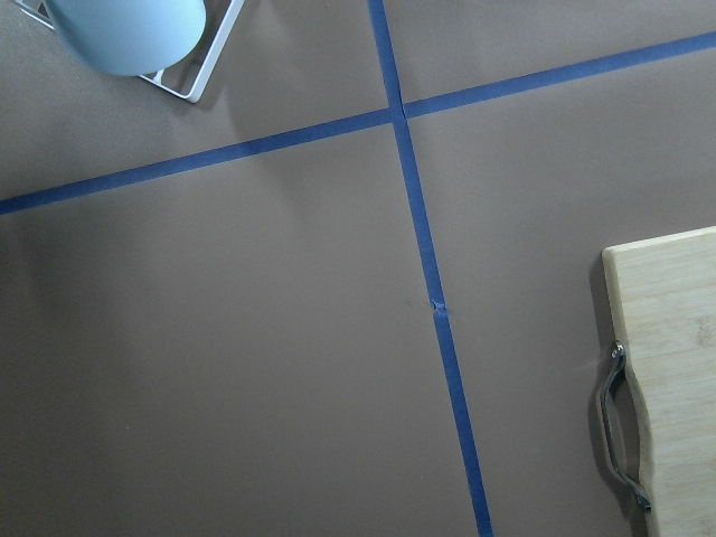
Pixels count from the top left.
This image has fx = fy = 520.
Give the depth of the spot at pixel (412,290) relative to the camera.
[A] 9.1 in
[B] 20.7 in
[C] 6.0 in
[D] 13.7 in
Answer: [D]
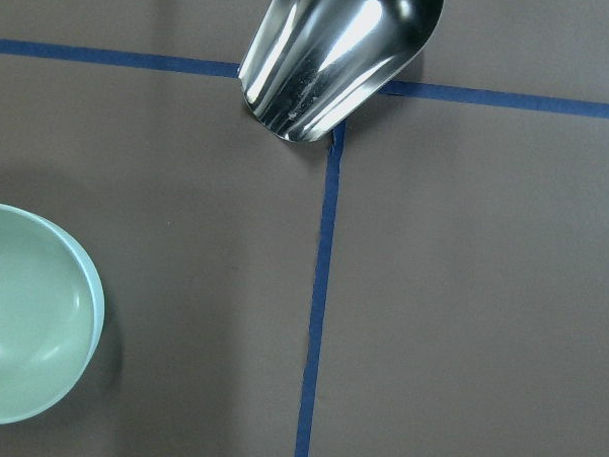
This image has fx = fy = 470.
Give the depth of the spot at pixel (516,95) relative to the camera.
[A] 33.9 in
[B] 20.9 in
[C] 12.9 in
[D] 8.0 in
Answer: [C]
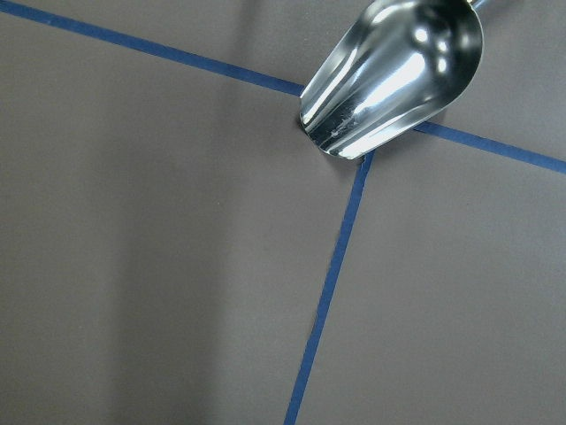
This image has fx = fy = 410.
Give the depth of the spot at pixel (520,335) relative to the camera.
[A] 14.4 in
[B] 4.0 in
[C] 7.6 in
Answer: [A]
